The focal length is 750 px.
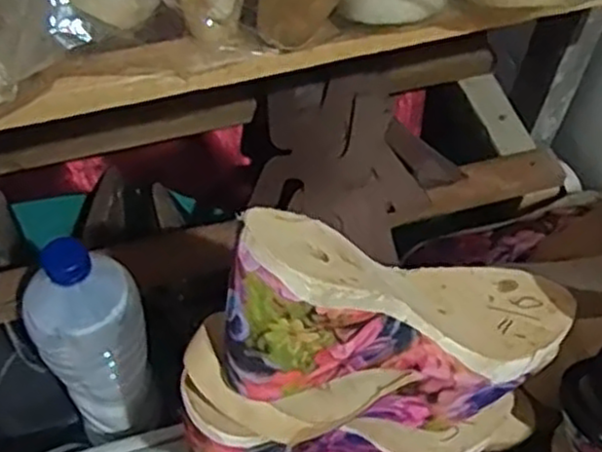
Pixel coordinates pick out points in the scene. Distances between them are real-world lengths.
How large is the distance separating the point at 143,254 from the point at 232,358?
0.356m

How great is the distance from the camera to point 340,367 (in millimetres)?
379

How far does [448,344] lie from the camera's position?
15.84 inches

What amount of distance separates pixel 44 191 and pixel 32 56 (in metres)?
0.559

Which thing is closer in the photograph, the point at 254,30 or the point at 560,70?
the point at 254,30

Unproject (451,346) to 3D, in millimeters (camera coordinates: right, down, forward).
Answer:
(81, 65, 403)

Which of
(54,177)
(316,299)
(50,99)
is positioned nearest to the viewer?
(316,299)

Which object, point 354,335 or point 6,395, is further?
point 6,395

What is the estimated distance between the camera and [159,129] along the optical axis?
76.5cm

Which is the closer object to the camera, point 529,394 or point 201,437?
point 201,437

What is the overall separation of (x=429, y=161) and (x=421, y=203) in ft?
0.168

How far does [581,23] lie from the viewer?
27.55 inches

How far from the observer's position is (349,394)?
426 millimetres

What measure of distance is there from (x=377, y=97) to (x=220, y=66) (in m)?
0.287

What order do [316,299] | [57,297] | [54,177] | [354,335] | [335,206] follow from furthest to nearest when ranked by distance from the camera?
[54,177], [335,206], [57,297], [354,335], [316,299]

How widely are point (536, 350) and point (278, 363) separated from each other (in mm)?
173

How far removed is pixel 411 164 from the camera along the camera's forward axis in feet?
2.370

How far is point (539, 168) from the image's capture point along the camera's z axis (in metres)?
0.773

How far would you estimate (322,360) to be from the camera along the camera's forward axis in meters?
0.358

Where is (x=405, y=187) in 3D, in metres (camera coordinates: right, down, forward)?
(0.100, -0.037, 0.712)

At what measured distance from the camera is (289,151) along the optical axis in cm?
72.4

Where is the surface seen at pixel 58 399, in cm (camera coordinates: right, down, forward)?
(-24.3, 17.4, 76.4)

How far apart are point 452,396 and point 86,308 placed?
0.270 m
